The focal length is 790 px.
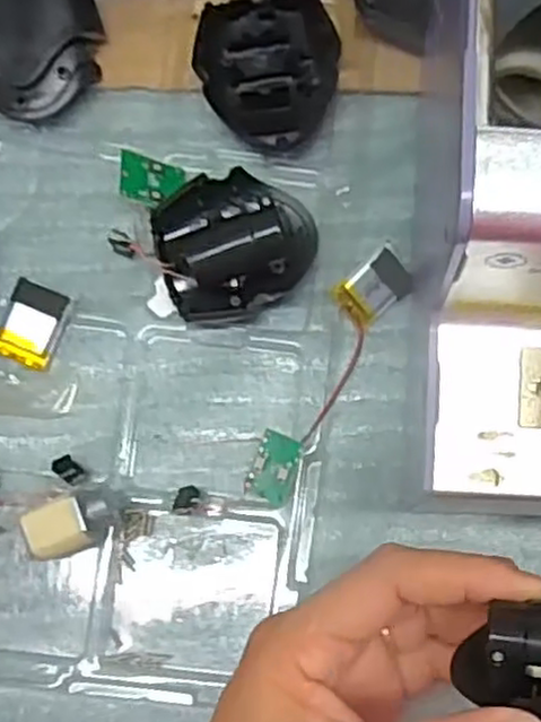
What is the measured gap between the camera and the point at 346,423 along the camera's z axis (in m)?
0.320

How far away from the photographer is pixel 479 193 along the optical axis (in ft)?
0.601

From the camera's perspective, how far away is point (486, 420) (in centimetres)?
23.5

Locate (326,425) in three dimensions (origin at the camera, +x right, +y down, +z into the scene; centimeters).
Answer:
(2.4, 2.8, 32.0)

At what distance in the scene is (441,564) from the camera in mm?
218

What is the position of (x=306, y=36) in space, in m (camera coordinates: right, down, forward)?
(0.018, -0.122, 0.341)

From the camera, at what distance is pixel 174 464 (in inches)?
12.57

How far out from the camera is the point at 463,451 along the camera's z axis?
23.3cm

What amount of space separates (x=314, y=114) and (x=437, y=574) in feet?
0.650

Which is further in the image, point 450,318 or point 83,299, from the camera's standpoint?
point 83,299

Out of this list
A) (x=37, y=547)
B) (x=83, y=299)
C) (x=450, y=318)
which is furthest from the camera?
(x=83, y=299)

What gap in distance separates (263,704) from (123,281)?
0.184 metres

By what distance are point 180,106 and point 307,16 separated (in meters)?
0.061

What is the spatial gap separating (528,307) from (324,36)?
153mm

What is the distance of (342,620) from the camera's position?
21.8 cm

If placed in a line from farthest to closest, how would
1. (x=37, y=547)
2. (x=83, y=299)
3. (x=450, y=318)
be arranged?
(x=83, y=299) → (x=37, y=547) → (x=450, y=318)

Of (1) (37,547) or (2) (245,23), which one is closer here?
(1) (37,547)

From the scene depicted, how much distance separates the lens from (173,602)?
1.003 ft

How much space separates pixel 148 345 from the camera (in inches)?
12.88

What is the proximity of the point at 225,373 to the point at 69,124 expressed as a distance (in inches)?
4.57

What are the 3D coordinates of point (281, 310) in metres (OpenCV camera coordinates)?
(0.007, -0.018, 0.327)

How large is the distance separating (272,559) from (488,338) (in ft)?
0.409

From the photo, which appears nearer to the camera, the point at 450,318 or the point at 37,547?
the point at 450,318
